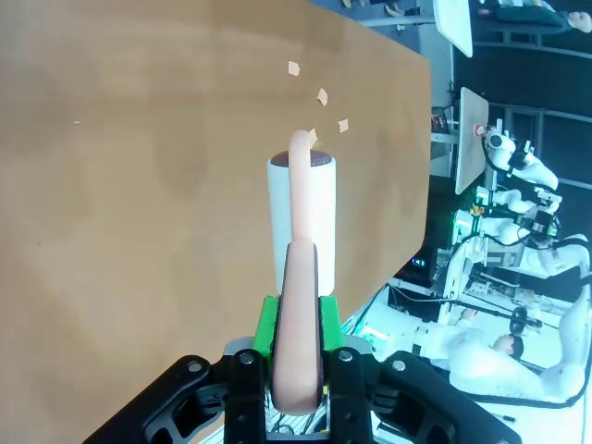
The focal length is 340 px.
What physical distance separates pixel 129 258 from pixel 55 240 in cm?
7.8

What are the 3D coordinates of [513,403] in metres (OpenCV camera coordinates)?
(0.572, 0.461, 0.658)

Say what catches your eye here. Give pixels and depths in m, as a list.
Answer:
- roller (302, 217): 0.165 m
- scraps (321, 95): 0.483 m

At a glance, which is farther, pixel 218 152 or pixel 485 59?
pixel 485 59

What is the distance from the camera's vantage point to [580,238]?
28.15 inches

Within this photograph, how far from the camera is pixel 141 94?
10.75 inches

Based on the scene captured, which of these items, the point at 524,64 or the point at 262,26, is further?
the point at 524,64

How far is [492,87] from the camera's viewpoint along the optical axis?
3659 mm

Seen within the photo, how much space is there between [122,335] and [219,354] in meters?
0.148

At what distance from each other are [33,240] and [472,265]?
2783 millimetres

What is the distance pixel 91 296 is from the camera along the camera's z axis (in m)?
0.267

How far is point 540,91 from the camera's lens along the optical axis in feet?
10.473

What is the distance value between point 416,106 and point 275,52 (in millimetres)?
549

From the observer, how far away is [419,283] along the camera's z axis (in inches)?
84.52

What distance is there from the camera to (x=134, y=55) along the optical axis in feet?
0.844

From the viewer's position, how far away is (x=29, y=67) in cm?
18.4

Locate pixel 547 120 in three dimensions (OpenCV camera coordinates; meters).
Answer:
(3.207, -1.358, 3.259)

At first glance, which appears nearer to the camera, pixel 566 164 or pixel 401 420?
pixel 401 420
